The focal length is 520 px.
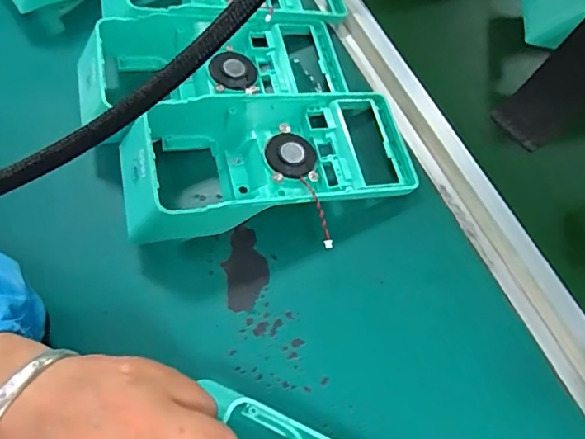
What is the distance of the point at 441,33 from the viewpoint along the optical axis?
0.424 metres

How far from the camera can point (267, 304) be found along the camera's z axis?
324 mm

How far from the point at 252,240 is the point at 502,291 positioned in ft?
0.526

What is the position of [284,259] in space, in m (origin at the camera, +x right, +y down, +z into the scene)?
(-0.006, 0.026, 0.336)

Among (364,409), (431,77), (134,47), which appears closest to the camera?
(364,409)

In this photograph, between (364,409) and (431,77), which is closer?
(364,409)

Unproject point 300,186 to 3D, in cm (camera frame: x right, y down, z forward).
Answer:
(0.5, -2.1, 33.3)

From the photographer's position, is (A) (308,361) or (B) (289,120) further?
(B) (289,120)

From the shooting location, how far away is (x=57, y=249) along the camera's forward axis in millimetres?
344

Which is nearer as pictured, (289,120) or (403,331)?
(403,331)

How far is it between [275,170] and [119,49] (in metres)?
0.155

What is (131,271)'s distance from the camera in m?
0.336

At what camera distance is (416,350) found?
0.316m

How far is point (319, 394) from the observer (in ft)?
0.993

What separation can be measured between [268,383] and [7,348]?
0.141 metres

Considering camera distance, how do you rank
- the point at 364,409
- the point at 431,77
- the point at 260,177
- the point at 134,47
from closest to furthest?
1. the point at 364,409
2. the point at 260,177
3. the point at 134,47
4. the point at 431,77

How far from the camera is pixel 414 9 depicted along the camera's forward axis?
1.413ft

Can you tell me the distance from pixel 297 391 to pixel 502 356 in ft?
0.407

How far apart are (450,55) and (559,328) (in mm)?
223

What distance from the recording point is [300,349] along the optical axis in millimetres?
312

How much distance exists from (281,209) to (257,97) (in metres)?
0.076

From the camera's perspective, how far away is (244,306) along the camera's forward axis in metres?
0.323

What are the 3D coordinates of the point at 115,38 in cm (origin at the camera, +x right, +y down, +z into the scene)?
(-12.8, -13.1, 36.2)
